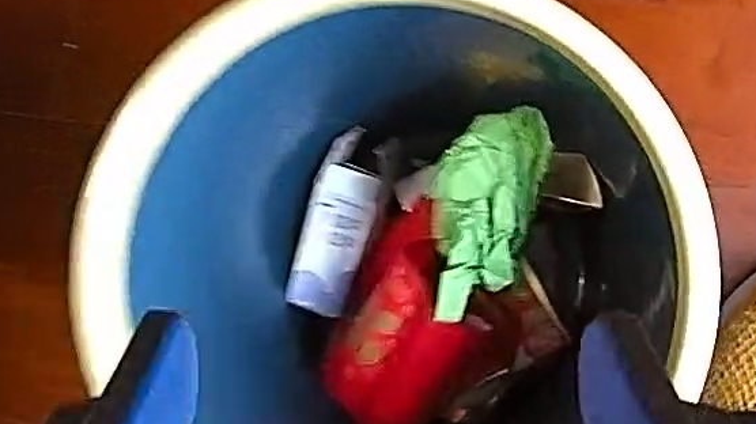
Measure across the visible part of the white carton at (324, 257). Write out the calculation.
True size: about 8.6 cm
Endpoints: (304, 311), (360, 166)
Apparent size = sqrt((360 - 304)^2 + (311 - 166)^2) = 155 px
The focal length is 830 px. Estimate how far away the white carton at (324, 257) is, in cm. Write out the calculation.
Depth = focal length * true size / apparent size = 830 * 8.6 / 155 = 46.1 cm
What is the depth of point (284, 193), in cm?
44.2
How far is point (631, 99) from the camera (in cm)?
28.7
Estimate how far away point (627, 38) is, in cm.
53.3
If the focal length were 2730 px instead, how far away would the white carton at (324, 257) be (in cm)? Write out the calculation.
Depth = focal length * true size / apparent size = 2730 * 8.6 / 155 = 151.5 cm
